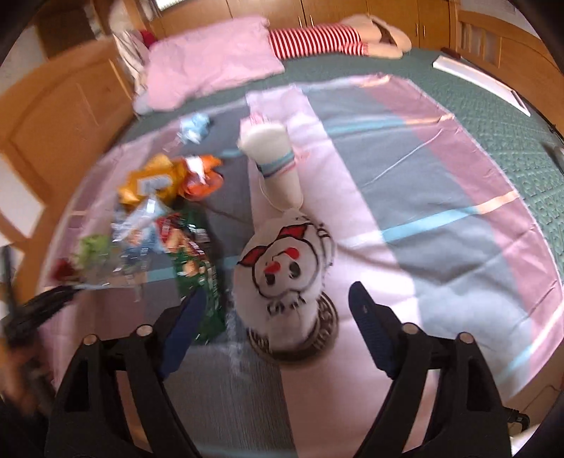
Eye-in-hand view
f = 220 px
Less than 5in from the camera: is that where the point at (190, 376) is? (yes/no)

no

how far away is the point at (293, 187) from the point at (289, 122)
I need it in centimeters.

19.3cm

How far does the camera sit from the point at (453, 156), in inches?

9.5in

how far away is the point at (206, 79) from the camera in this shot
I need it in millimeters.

548mm

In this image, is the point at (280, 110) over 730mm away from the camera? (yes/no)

no

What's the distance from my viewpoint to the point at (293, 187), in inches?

9.0in

